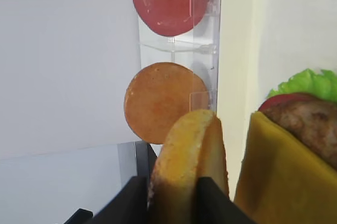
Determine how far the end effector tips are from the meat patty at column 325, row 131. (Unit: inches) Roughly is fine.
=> 3 inches.
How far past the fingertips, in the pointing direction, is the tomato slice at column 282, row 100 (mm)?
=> 52 millimeters.
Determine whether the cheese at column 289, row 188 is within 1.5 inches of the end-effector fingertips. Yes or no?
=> No.
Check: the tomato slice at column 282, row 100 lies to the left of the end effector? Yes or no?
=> No.
